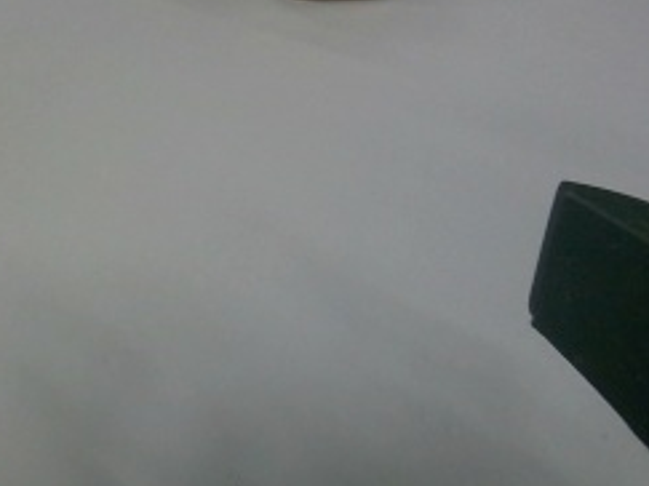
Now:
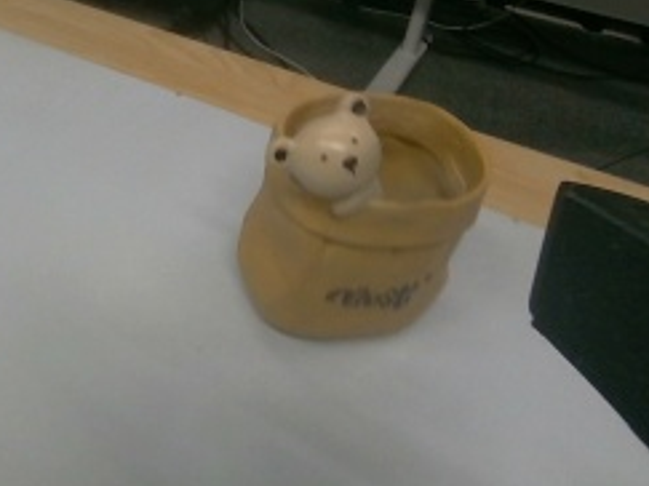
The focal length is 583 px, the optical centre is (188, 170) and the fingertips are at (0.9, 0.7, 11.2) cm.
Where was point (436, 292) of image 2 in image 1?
out of view
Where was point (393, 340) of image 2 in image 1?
[382, 1]
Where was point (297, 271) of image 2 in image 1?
out of view
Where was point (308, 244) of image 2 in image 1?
out of view
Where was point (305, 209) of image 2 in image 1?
out of view
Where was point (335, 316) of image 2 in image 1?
out of view
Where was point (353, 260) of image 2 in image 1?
out of view
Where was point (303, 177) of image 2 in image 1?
out of view
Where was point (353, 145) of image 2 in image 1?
out of view
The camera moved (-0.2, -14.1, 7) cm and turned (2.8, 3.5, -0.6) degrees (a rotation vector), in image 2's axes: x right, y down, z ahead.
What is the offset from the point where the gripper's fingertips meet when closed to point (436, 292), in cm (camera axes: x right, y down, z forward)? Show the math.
Match in image 1: out of view, so can't triangulate
Depth ~ 23.1 cm
Right of the camera = (x - centre x) * depth / focal length = (436 - 188) * 23.1 / 583 = 9.8 cm
Down from the camera = (y - centre y) * depth / focal length = (292 - 170) * 23.1 / 583 = 4.8 cm
Offset = (right, down, depth) - fingertips = (9.8, 4.8, 23.1) - (0.9, 0.7, 11.2) = (8.9, 4.1, 11.9) cm
Would the fingertips close on that exact spot? no
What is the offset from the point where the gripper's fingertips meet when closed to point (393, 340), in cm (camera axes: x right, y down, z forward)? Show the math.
Match in image 1: (382, 1)
Lens distortion: small
Without the rotation = (382, 1) rotated by (-2.8, -3.5, 0.6) degrees = (343, 36)
Disparity in y = 36 - 340 = -304 px
Pixels from centre = 36 - 170 = -134 px
Depth = (focal length * move down - pixels from centre * move ahead) / disparity = (583 * (-14.1) - (-134) * 7) / (-304) = (-8220.3 - (-938)) / (-304) = -7282.3 / (-304) = 24.0 cm
Right of the camera = (x - centre x) * depth / focal length = (393 - 188) * 24.0 / 583 = 8.4 cm
Down from the camera = (y - centre y) * depth / focal length = (340 - 170) * 24.0 / 583 = 7.0 cm
Offset = (right, down, depth) - fingertips = (8.4, 7.0, 24.0) - (0.9, 0.7, 11.2) = (7.5, 6.3, 12.8) cm
Would the fingertips close on that exact spot? no
